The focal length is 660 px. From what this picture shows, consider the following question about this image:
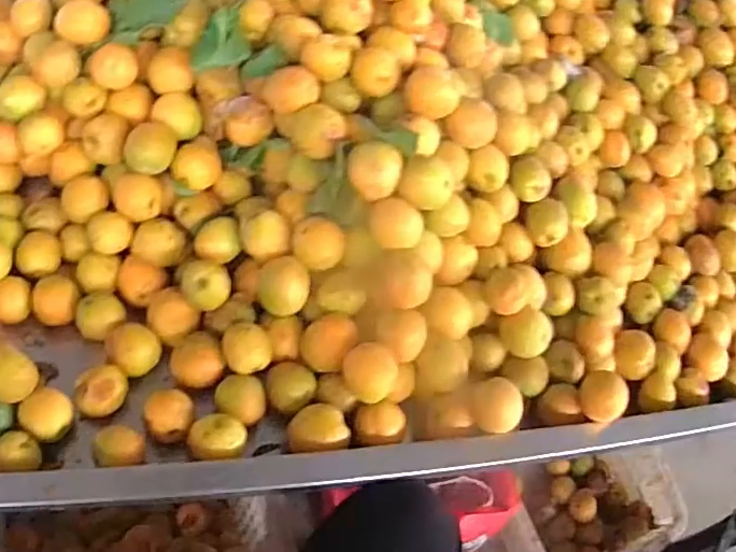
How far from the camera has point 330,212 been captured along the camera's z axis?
1.898 ft

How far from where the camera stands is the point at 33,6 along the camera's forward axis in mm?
581

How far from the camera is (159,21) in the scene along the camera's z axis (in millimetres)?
573

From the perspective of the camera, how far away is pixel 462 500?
824mm

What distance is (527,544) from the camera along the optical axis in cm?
89.1

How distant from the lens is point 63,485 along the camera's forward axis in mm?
442

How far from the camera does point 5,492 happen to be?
0.422 meters

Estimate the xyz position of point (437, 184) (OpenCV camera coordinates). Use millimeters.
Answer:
(62, -78, 564)

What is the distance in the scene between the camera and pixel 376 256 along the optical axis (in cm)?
59.9

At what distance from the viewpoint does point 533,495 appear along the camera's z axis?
1.046 metres
